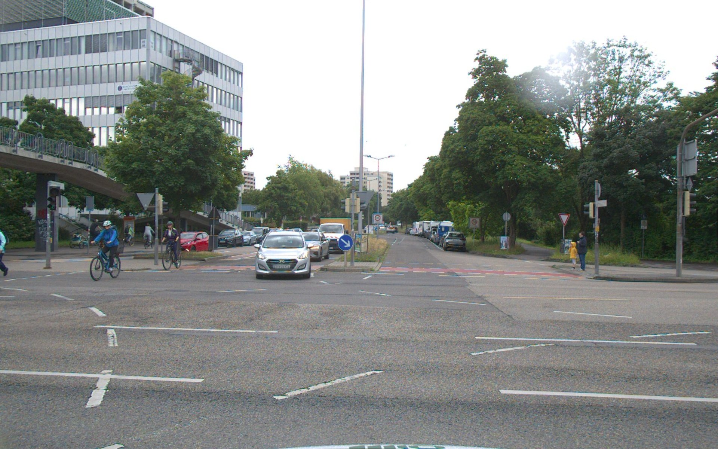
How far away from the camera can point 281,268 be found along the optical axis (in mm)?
19229

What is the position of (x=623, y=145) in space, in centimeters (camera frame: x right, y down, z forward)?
(1587, -441, 3705)

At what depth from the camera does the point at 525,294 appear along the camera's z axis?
1444 centimetres

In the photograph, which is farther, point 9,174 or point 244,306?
point 9,174

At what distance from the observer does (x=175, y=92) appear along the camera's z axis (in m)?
30.4

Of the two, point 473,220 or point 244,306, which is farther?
point 473,220

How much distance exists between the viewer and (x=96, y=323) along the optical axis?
359 inches

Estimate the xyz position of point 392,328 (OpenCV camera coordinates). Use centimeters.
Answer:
(41, 154, 906)

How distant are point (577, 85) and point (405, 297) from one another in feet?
111

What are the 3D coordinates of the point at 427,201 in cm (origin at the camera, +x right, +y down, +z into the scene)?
(817, -242, 7924)

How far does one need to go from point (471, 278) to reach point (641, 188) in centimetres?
2217

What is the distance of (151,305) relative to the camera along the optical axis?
37.4 ft

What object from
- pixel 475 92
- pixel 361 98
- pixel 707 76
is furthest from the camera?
pixel 475 92

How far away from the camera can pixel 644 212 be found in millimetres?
39581

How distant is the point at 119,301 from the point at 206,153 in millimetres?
19056

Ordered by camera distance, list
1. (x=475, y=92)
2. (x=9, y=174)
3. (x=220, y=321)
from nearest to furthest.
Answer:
(x=220, y=321), (x=9, y=174), (x=475, y=92)

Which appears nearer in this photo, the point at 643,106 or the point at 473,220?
the point at 643,106

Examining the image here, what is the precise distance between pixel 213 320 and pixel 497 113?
37.3m

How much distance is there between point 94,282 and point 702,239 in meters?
34.4

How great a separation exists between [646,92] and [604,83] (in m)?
7.98

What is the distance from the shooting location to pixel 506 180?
42549 mm

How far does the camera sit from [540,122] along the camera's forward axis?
142 feet

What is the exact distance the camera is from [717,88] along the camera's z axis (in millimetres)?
35600
